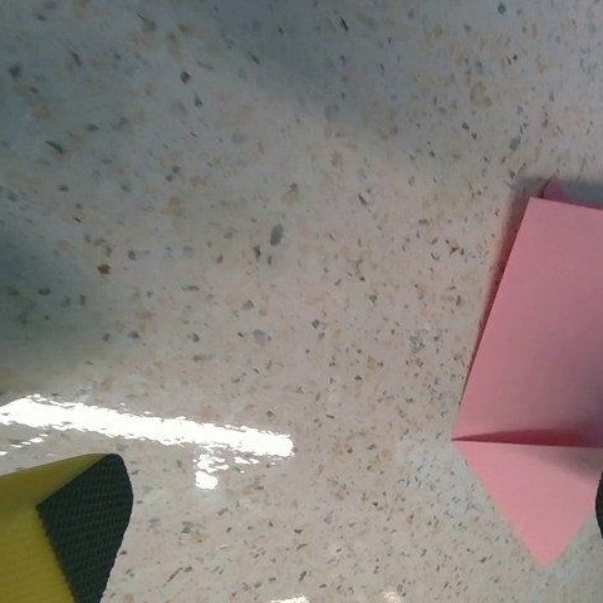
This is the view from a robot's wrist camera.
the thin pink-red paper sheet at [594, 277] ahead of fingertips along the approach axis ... 4.2 in
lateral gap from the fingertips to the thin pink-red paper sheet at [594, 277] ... right 3.5 in
